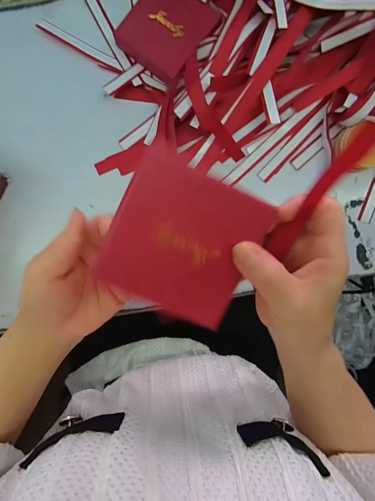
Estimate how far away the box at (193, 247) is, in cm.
16.0
